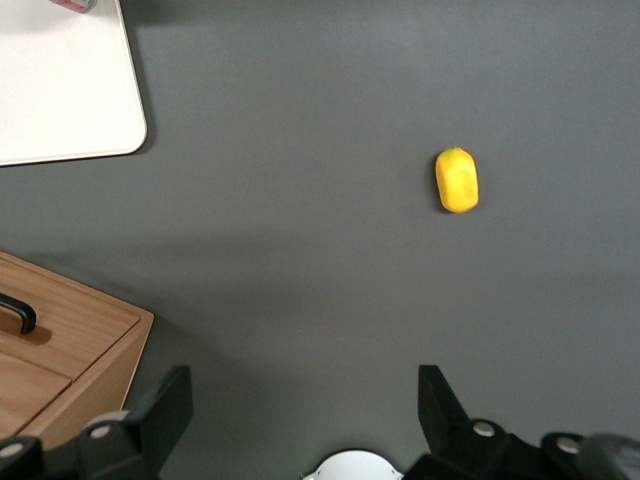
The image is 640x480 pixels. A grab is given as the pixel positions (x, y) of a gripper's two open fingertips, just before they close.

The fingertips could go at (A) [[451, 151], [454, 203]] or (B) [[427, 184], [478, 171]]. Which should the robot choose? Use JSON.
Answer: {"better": "B", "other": "too_narrow"}

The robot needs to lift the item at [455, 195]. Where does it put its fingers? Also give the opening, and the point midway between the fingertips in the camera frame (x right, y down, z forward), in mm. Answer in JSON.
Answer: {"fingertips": [[430, 207], [478, 153]], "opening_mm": 90, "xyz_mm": [167, -77, 496]}

